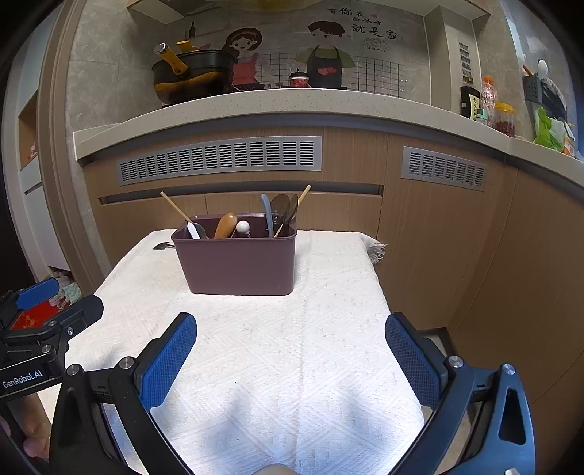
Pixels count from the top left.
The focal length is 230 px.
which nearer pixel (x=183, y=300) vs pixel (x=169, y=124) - pixel (x=183, y=300)
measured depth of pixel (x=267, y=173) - 49.3cm
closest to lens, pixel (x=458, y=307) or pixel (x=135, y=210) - pixel (x=135, y=210)
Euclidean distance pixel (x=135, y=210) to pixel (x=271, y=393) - 63.2cm
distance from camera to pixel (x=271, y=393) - 20.8cm
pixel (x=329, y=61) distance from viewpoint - 74.4cm
